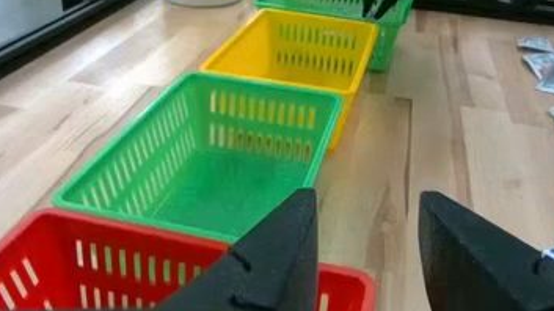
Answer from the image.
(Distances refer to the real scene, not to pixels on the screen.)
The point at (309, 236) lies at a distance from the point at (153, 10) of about 60 centimetres.
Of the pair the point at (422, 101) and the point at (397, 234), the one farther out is the point at (422, 101).
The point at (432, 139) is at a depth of 41 centimetres.
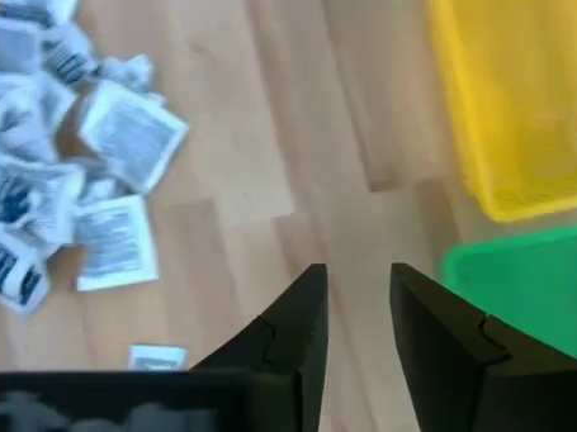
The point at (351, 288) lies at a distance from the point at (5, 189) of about 19 centimetres.
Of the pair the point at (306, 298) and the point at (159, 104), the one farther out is the point at (159, 104).
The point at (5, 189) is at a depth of 23 centimetres.
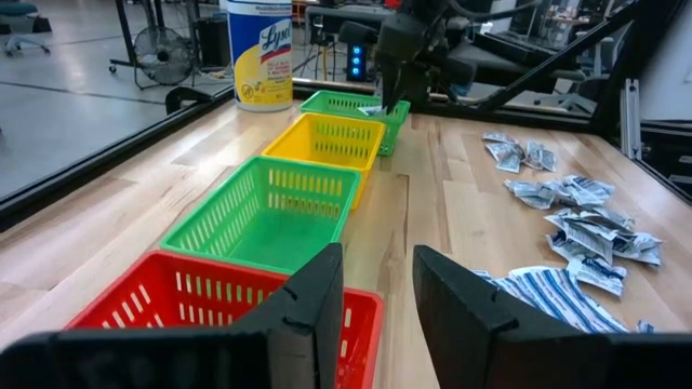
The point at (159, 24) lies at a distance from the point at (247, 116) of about 323 centimetres.
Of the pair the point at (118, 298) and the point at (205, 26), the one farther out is the point at (205, 26).
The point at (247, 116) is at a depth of 62 centimetres.
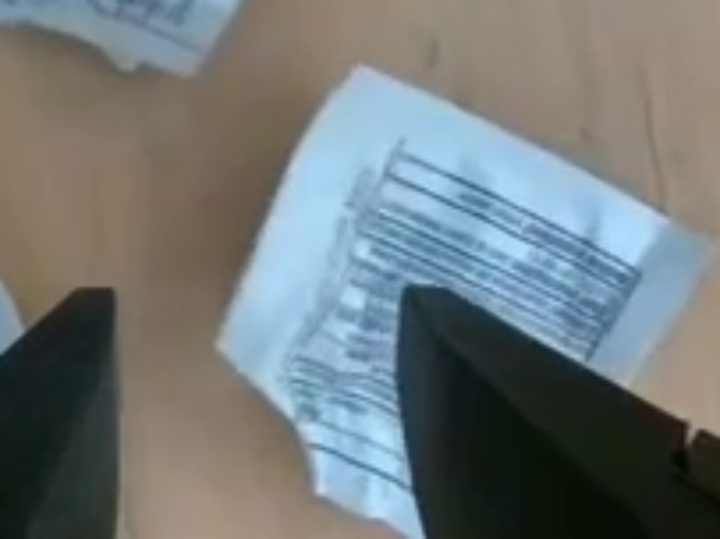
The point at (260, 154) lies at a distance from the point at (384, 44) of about 2 centimetres.
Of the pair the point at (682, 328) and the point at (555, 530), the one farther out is the point at (682, 328).
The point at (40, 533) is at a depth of 7 centimetres.
